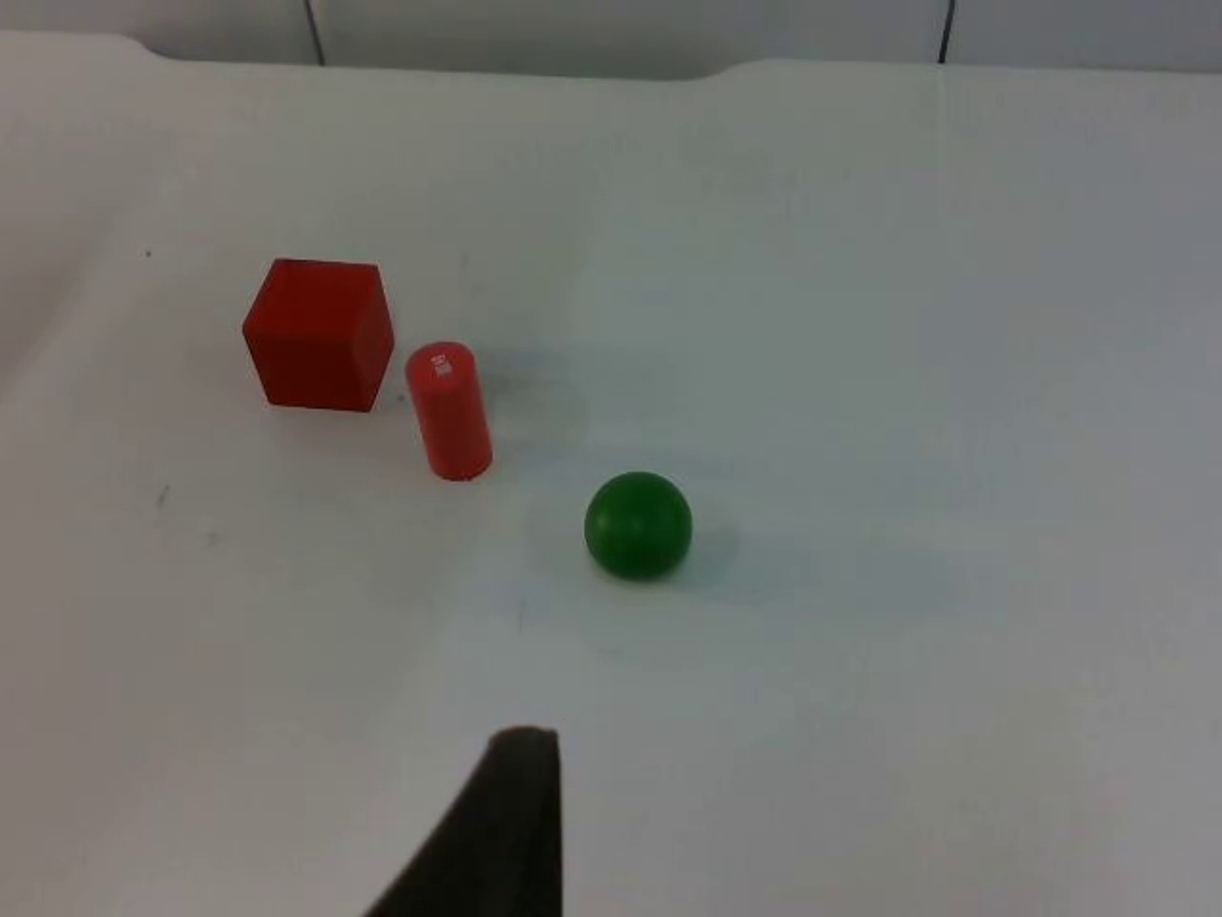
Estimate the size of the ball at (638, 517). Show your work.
Physical size ≈ 4.2 cm
Edge pixels: (638, 472), (638, 579)
Size in pixels = 579 - 472 = 107 px
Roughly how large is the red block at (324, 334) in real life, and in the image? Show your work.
Physical size ≈ 6.9 cm
Edge pixels: (243, 329), (391, 339)
Size in pixels = √((391 - 243)² + (339 - 329)²) = 148 px
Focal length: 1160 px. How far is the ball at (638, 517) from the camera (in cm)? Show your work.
Distance from the camera = focal length · physical size / size in pixels = 1160 · 4.2 / 107 = 45.5 cm
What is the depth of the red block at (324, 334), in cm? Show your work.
Distance from the camera = focal length · physical size / size in pixels = 1160 · 6.9 / 148 = 54.1 cm
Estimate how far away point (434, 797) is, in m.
0.408
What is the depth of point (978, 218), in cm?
60.3
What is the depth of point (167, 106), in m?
0.711
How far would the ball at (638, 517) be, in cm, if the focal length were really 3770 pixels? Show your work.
Distance from the camera = focal length · physical size / size in pixels = 3770 · 4.2 / 107 = 148.0 cm
